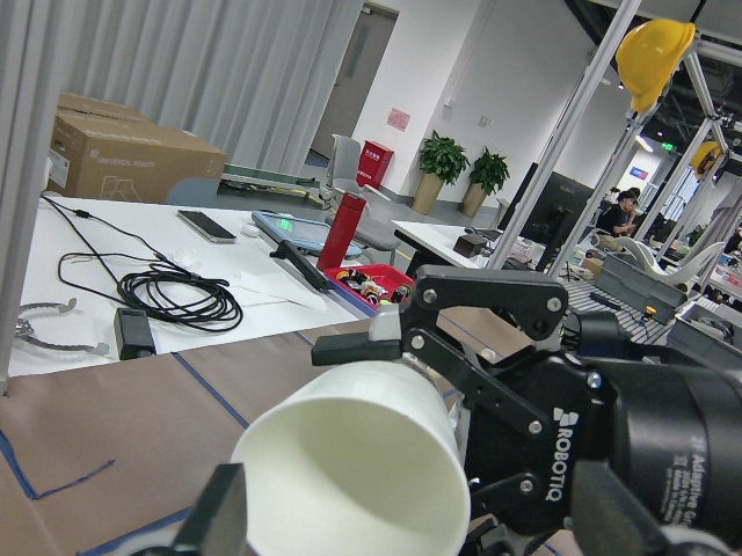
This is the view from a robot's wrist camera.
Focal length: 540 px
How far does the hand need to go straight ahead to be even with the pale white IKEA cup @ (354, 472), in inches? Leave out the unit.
1
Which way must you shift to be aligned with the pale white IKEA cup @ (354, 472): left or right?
left
